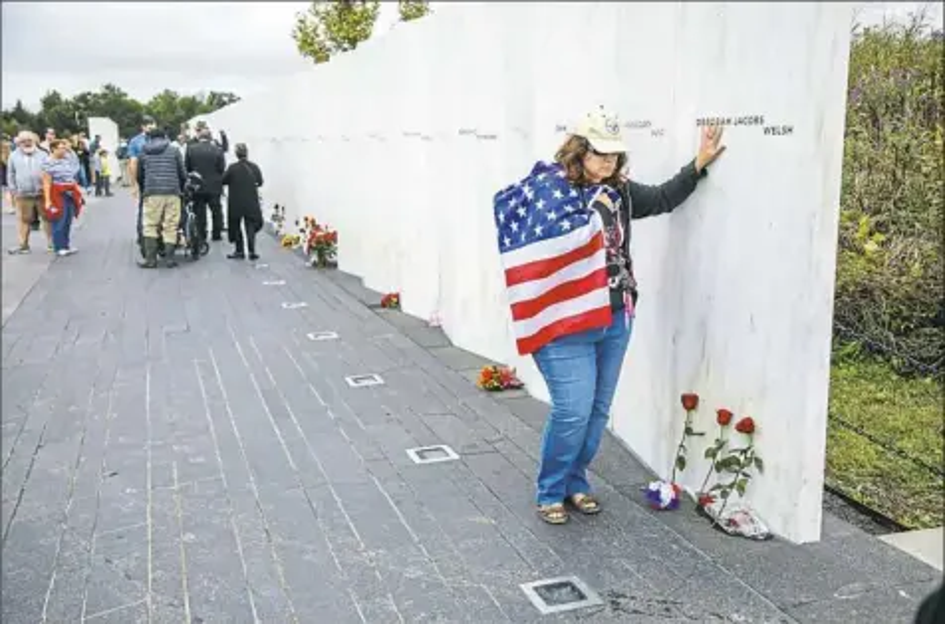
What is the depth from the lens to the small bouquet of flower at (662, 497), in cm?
432.4
